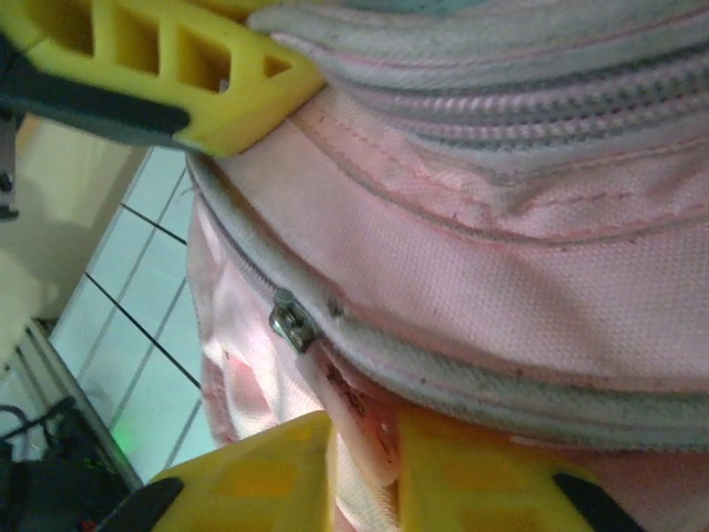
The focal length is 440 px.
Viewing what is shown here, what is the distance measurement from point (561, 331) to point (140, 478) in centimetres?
42.5

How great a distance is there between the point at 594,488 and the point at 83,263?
0.718m

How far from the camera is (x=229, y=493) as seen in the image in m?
0.064

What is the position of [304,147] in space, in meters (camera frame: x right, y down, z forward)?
(-0.011, -0.027, 0.096)

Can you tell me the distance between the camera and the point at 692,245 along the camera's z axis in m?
0.061

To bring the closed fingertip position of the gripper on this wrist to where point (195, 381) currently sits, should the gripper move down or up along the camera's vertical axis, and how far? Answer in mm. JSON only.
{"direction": "down", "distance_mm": 64}

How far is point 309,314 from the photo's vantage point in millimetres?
82

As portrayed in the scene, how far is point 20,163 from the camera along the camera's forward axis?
545 mm

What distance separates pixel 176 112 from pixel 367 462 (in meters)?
0.075

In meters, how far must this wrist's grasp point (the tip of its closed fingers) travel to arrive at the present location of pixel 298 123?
0.070

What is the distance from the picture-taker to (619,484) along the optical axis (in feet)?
0.237

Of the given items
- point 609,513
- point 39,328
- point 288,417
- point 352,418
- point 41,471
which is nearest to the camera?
point 609,513

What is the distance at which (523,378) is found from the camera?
0.064 m

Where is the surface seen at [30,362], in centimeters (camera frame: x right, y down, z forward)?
(-42.5, 12.1, 56.8)

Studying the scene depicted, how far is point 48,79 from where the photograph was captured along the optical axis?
3.00 inches

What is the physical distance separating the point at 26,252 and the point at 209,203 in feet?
2.048

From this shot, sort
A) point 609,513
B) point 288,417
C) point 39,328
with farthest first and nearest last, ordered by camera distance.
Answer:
1. point 39,328
2. point 288,417
3. point 609,513

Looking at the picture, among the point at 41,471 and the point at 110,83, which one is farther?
the point at 41,471

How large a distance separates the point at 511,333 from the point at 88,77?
0.280 ft

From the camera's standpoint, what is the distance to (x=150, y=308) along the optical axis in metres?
0.455

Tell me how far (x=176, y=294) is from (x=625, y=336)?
0.433 m

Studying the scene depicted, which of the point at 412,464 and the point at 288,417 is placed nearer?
the point at 412,464

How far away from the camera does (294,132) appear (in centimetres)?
9.9

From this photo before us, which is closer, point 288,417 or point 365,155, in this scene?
point 365,155

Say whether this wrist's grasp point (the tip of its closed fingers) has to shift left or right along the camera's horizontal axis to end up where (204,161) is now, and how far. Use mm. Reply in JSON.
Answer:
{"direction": "left", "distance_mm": 40}

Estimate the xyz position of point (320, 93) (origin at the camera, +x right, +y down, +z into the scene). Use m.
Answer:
(-0.007, -0.039, 0.097)

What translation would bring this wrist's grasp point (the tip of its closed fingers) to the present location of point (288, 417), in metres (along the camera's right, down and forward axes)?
(-0.018, 0.002, 0.015)
